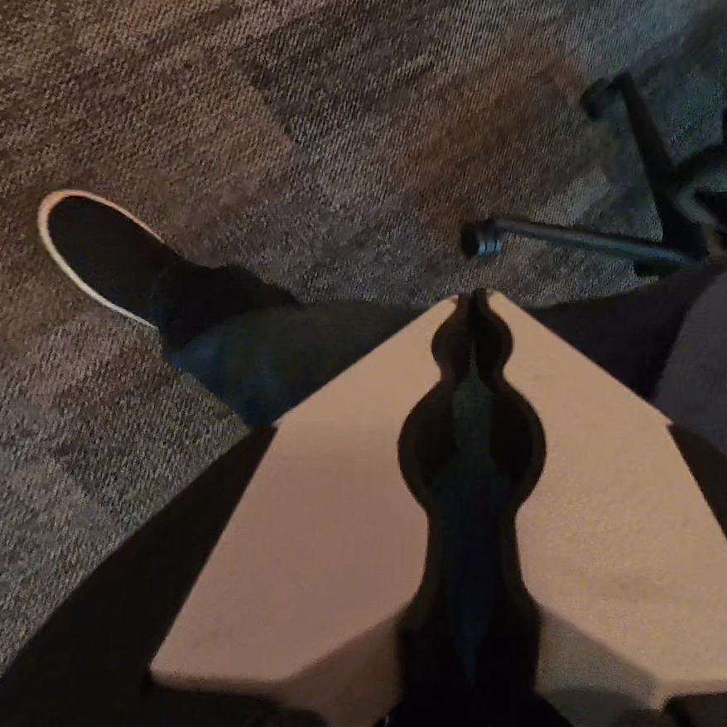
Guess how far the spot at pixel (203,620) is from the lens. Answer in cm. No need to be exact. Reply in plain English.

7 cm.

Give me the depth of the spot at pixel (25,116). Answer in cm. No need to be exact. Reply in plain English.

I'd estimate 90 cm.

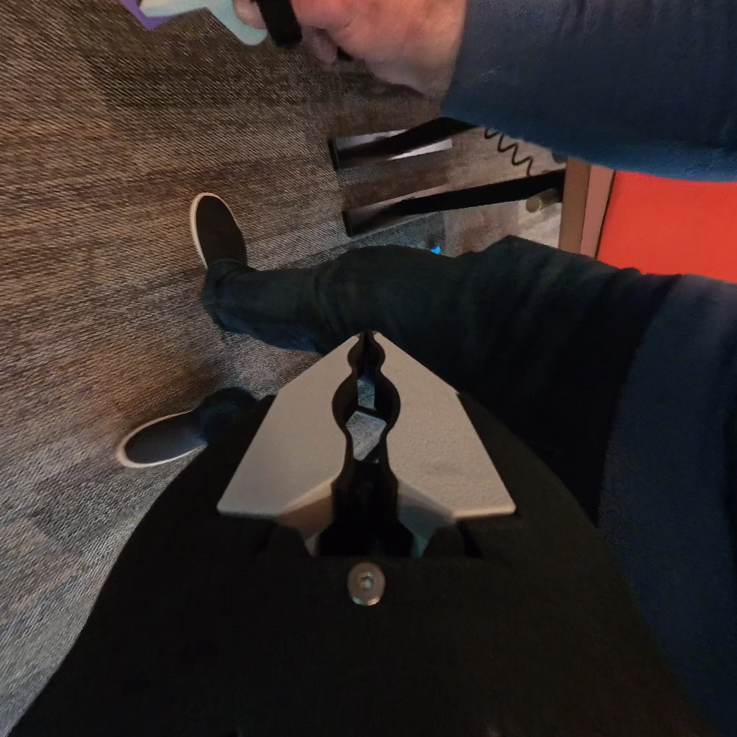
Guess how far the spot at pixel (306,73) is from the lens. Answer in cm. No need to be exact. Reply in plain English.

79 cm.

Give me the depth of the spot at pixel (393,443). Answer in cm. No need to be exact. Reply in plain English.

I'd estimate 8 cm.

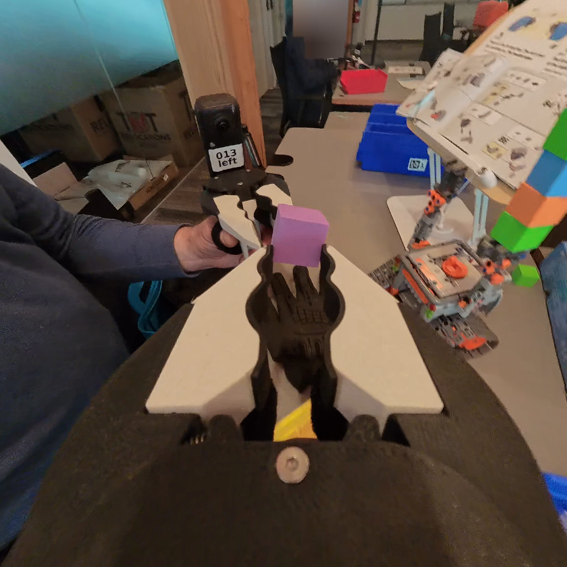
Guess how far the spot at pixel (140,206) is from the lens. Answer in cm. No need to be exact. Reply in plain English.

250 cm.

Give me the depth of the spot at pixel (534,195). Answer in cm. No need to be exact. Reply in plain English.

I'd estimate 19 cm.

